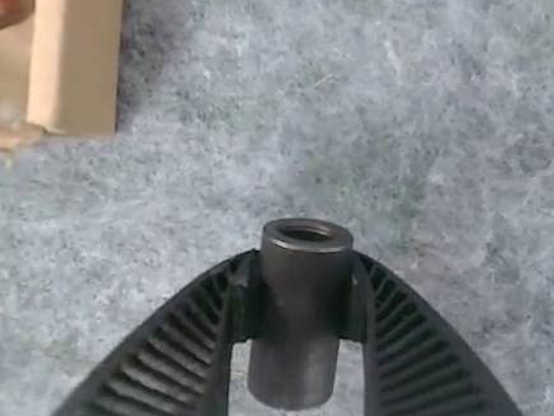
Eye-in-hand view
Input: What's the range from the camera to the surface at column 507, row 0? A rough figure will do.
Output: Approximately 0.14 metres.
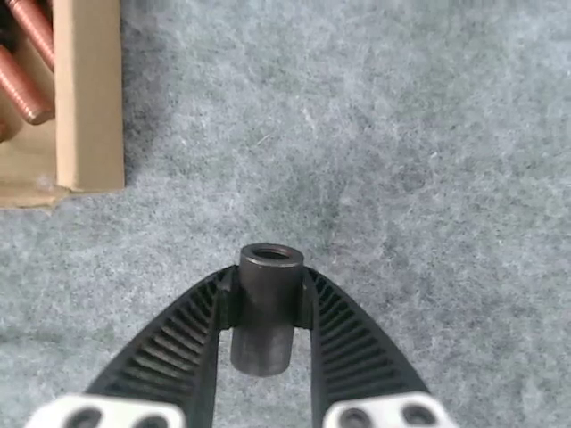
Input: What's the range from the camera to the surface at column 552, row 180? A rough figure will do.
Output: Approximately 0.15 metres.
